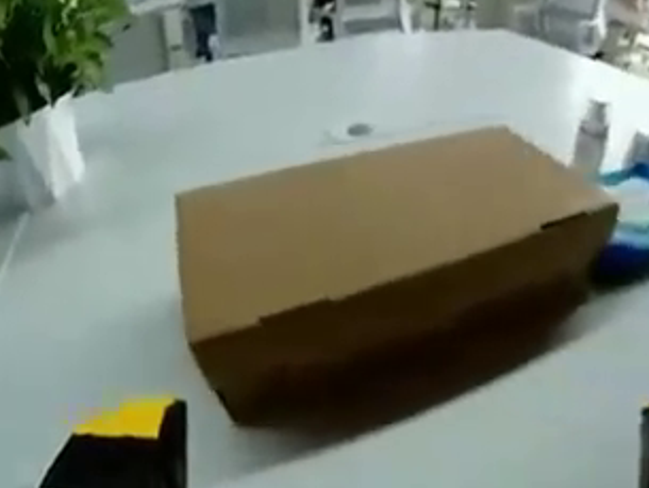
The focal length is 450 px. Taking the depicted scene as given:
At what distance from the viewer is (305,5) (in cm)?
191.8

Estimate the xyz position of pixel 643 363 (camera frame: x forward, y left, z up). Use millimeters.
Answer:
(265, -229, -96)

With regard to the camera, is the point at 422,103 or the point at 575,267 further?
the point at 422,103

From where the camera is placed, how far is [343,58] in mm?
962

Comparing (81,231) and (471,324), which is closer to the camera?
(471,324)

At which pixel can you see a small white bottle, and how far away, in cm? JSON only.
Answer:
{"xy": [590, 137], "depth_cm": 39.2}

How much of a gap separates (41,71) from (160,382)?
0.407 metres

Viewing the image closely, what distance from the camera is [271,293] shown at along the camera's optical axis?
0.249 meters

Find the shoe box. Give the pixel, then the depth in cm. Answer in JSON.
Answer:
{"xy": [381, 258], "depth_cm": 26.2}

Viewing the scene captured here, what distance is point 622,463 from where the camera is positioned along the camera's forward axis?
0.694ft

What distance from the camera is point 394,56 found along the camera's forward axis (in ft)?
3.101

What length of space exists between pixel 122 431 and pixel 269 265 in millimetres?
178

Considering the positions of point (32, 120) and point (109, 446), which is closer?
point (109, 446)

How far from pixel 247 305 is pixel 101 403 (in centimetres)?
16.8

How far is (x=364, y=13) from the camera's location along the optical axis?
2406 mm

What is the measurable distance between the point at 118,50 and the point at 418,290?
314.1 centimetres

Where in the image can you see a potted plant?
[9, 79]

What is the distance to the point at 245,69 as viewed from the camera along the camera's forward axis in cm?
95.9

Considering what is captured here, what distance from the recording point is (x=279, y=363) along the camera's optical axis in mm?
260

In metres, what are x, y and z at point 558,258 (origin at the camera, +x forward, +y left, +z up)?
(0.286, -0.162, -0.013)
